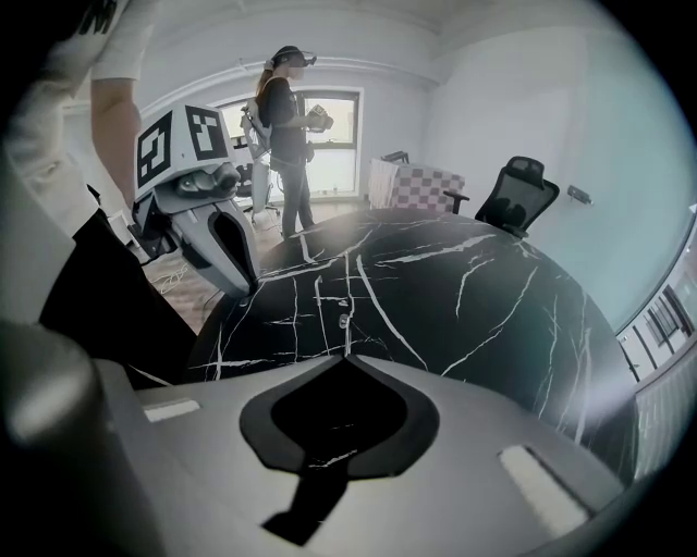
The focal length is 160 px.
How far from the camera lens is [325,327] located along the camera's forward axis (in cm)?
16.5

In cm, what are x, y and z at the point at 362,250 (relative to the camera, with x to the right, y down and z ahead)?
(2.4, -4.0, 27.4)

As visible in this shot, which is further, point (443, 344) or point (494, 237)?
point (494, 237)

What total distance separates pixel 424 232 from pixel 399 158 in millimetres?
1441

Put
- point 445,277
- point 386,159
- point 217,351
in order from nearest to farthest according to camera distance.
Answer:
1. point 217,351
2. point 445,277
3. point 386,159

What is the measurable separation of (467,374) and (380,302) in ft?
0.40

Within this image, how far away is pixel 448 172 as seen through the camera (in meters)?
1.09

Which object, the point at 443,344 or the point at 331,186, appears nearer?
the point at 443,344

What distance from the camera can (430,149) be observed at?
2030 millimetres

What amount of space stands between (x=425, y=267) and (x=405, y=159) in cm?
161.8

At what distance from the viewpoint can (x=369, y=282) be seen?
8.53 inches

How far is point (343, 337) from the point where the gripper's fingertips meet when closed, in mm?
52

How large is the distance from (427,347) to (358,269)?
137 mm

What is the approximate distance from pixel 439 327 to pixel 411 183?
4.232 feet

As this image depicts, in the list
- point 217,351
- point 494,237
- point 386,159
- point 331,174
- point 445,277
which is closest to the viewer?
point 217,351

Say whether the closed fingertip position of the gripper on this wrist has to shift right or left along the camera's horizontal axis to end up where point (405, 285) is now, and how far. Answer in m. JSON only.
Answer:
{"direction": "right", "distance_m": 0.085}

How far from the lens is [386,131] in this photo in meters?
2.10

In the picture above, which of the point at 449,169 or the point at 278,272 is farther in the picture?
the point at 449,169

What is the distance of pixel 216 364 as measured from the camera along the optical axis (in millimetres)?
124

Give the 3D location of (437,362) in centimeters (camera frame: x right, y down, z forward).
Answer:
(8.6, 8.5, 13.5)

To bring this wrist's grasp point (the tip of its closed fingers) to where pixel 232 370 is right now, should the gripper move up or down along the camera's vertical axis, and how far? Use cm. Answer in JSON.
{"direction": "down", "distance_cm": 3.8}

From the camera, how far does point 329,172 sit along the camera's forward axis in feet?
8.73

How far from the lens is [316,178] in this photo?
2706mm

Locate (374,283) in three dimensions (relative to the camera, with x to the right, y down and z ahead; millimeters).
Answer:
(35, 12, 216)

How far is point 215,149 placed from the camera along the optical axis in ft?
0.36

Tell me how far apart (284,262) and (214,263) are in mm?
124

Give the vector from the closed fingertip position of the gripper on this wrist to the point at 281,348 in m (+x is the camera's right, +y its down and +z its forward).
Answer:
(-0.057, 0.019, 0.039)
